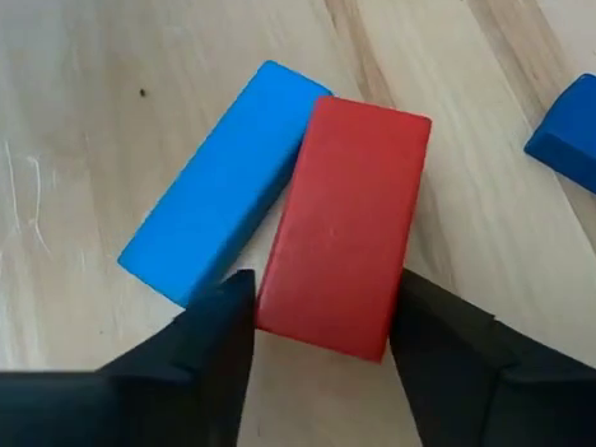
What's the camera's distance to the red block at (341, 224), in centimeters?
9.1
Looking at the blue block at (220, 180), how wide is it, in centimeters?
2.7
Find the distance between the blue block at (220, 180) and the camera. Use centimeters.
11.6
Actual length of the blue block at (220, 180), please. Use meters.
0.074
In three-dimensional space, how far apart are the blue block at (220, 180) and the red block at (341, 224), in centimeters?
4.1
